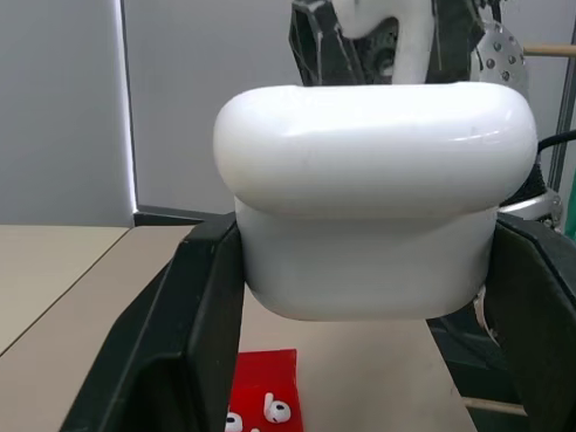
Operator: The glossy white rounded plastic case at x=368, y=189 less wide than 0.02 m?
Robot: Nope
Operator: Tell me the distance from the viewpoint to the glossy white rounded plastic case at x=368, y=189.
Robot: Roughly 0.07 m
